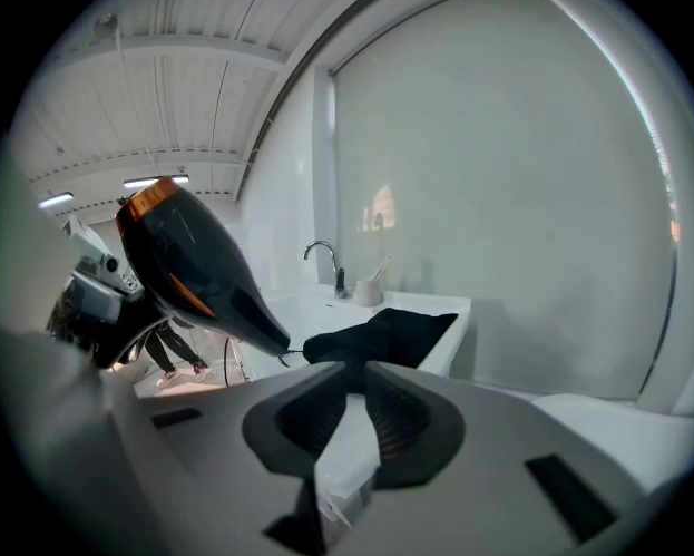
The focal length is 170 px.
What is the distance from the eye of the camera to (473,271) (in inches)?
20.22

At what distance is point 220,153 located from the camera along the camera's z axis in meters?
2.11

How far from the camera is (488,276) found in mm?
477

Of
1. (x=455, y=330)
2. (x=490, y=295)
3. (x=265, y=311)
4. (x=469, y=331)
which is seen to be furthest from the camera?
(x=469, y=331)

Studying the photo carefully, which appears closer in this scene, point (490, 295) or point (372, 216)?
point (490, 295)

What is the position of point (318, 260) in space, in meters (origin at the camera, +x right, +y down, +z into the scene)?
(-0.170, -0.104, 0.973)

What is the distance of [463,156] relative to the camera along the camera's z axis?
0.47 meters

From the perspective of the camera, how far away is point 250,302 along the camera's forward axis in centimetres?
15.6

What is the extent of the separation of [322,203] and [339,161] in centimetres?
32.4

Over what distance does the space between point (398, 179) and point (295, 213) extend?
740 millimetres

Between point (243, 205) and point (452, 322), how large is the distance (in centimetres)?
403.0

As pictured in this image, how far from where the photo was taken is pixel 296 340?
0.70 m

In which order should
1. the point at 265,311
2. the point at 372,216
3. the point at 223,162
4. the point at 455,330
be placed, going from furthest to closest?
the point at 223,162 > the point at 372,216 > the point at 455,330 > the point at 265,311

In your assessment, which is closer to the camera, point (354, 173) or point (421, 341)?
point (421, 341)

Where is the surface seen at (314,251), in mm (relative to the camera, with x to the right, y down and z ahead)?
(-190, -157, 975)

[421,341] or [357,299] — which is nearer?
[421,341]

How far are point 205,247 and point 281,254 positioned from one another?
1427 mm

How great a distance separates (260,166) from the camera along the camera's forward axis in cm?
197.7

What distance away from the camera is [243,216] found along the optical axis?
3.08m

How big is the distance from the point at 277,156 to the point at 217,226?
5.971 ft

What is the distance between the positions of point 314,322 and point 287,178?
114.1cm

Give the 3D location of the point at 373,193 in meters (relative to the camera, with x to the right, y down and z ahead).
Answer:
(0.136, -0.437, 0.806)

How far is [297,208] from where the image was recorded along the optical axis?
109.5 cm
